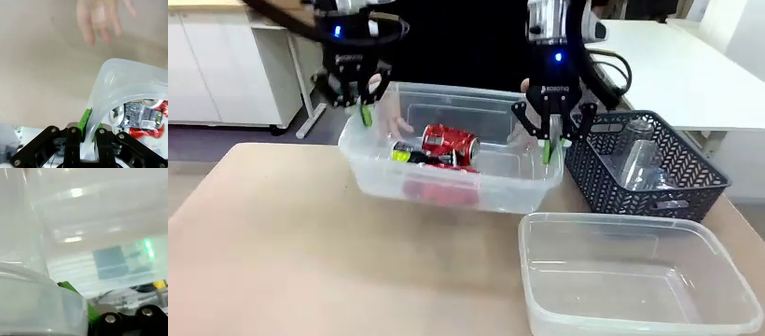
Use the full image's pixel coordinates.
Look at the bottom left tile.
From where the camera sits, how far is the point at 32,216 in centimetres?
36.6

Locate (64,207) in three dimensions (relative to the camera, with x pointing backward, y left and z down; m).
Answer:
(-0.378, 0.029, -0.067)

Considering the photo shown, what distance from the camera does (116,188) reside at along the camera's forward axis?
366 mm

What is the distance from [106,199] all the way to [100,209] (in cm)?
2.1

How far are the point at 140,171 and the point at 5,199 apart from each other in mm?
195

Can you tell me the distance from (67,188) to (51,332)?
0.915 ft

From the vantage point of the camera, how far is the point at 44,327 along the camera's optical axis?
3.90 inches

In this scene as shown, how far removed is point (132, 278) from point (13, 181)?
26.4 cm

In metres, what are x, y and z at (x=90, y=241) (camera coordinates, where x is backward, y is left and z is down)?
(-0.450, -0.012, -0.019)

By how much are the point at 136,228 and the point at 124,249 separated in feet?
0.157

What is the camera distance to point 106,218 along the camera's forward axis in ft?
1.349

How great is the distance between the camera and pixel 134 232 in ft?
1.481

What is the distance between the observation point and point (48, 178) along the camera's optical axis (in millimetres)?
330

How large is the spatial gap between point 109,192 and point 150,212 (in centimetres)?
9.2

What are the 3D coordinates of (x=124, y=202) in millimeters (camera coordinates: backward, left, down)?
(-391, -64, -77)

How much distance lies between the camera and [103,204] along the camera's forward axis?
0.388 meters

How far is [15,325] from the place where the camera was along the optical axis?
0.092 metres

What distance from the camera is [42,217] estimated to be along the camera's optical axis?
0.384 metres
